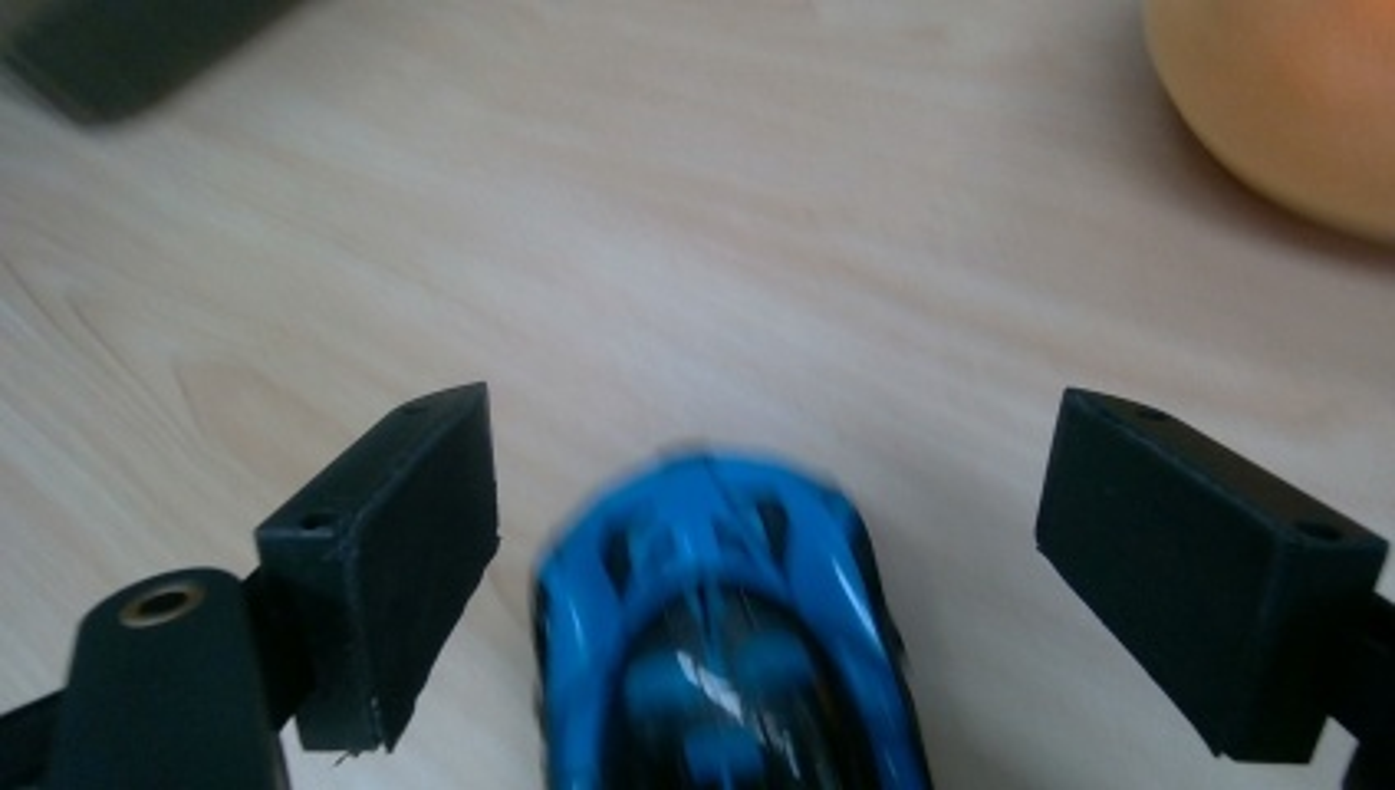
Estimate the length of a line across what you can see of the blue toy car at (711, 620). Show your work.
True span ~ 6.5 cm
Endpoints: (534, 620), (889, 620)
Span in pixels = 889 - 534 = 355 px
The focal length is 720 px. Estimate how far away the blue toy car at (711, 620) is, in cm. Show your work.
Distance = focal length * true span / span in pixels = 720 * 6.5 / 355 = 13.2 cm
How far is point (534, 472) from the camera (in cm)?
17.9
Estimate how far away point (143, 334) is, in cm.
22.3
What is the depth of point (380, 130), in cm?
25.9
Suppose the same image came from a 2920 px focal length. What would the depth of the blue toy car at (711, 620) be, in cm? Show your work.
Distance = focal length * true span / span in pixels = 2920 * 6.5 / 355 = 53.5 cm
